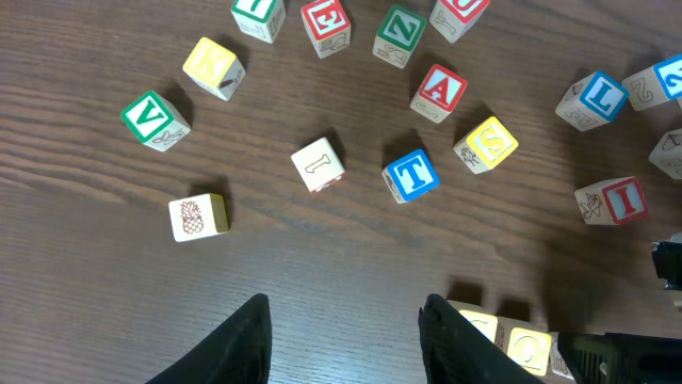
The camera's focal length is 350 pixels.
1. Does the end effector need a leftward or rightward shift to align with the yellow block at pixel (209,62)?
Left
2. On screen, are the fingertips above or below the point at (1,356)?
Above
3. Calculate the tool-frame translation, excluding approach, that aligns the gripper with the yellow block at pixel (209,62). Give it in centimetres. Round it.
10 centimetres left, 5 centimetres up
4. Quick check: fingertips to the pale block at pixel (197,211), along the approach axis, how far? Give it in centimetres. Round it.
14 centimetres
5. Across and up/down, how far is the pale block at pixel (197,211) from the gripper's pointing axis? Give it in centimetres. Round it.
10 centimetres left, 5 centimetres down
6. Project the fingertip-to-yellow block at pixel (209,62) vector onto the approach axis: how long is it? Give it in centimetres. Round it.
20 centimetres
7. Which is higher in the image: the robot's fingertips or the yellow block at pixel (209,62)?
The yellow block at pixel (209,62)
